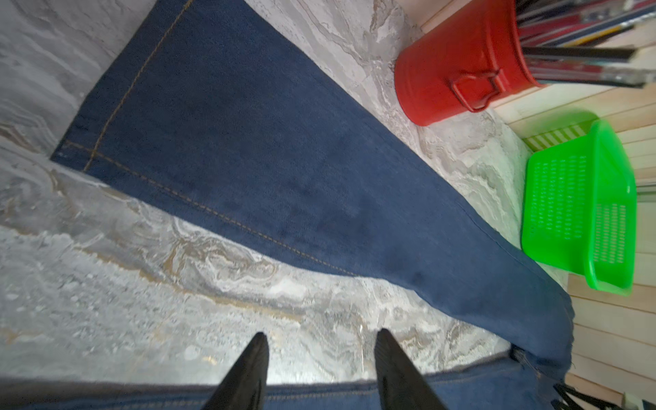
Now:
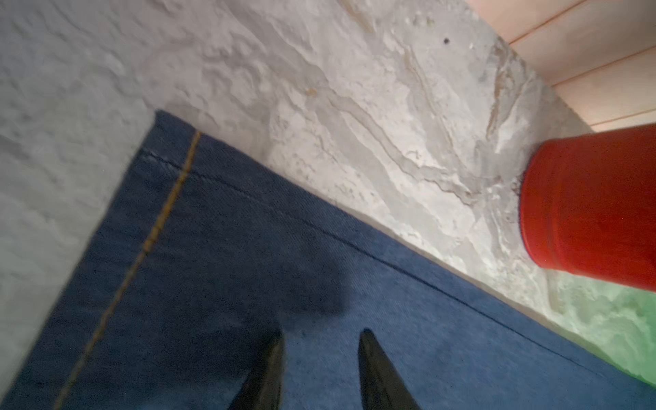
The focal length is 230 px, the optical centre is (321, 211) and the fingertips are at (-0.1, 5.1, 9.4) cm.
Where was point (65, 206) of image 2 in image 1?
out of view
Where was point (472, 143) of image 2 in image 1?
[361, 31]
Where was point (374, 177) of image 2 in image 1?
[303, 29]
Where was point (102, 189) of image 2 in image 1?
out of view
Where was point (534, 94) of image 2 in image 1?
[400, 17]
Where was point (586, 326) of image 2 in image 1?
[449, 175]
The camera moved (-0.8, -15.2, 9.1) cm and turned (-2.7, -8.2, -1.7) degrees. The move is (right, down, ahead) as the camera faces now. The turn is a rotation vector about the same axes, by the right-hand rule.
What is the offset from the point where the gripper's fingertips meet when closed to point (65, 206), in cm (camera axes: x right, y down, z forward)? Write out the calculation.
Same point in image 1: out of view, so can't triangulate
Estimated depth ≈ 7.2 cm
Right of the camera = (x - centre x) × depth / focal length = (65 - 321) × 7.2 / 230 = -8.0 cm
Down from the camera = (y - centre y) × depth / focal length = (206 - 211) × 7.2 / 230 = -0.2 cm
From the fingertips = (right, down, depth) - fingertips = (-8.0, -0.2, 7.2) - (-0.1, 5.1, 9.4) = (-7.9, -5.3, -2.2) cm
Between the fingers? no
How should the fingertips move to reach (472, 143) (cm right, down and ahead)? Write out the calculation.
Same point in image 1: (361, 31)
Lens distortion: small, but non-square pixels can throw off triangulation
Estimated depth ≈ 13.8 cm
Right of the camera ≈ 9.1 cm
Down from the camera ≈ -3.8 cm
From the fingertips = (right, down, depth) - fingertips = (9.1, -3.8, 13.8) - (-0.1, 5.1, 9.4) = (9.2, -8.9, 4.4) cm
Between the fingers? no
